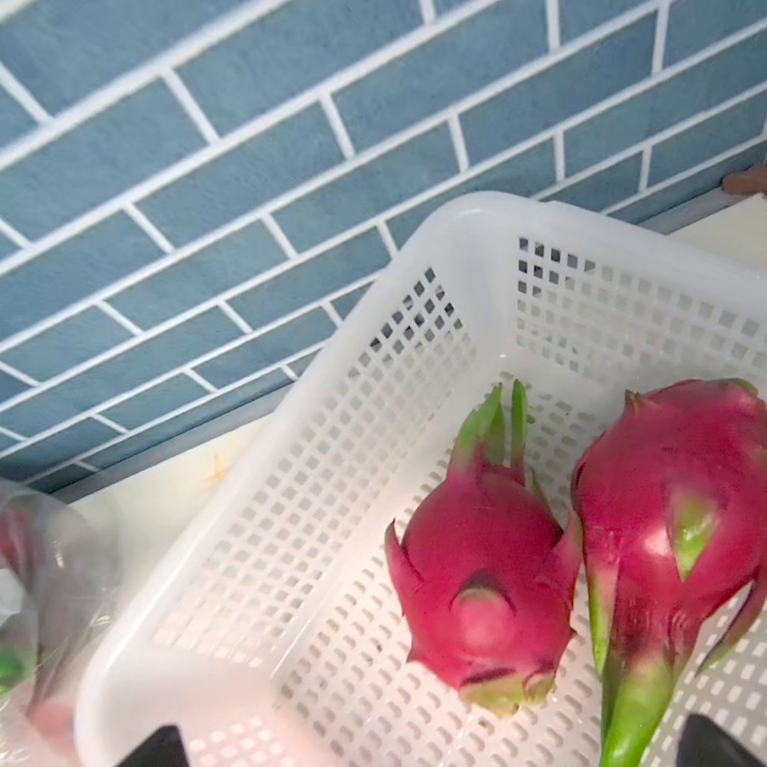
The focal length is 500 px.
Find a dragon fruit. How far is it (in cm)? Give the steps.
Location: (483, 561)
Edges: (390, 574), (580, 532)
Apparent size = sqrt((580 - 390)**2 + (574 - 532)**2) = 195 px
True size ~ 9.4 cm
Distance from the camera = focal length * true size / apparent size = 500 * 9.4 / 195 = 24.1 cm
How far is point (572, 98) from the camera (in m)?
0.29
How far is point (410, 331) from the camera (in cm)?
31.8
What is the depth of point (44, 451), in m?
0.44
